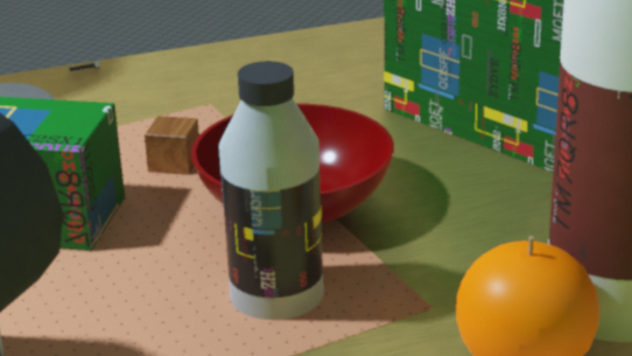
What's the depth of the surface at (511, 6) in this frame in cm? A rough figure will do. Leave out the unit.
86
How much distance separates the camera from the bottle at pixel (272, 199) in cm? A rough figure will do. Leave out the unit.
71
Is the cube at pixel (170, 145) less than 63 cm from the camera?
no
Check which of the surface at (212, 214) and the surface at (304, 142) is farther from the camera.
surface at (212, 214)
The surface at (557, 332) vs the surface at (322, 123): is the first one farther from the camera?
no
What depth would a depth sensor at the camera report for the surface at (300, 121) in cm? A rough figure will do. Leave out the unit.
71
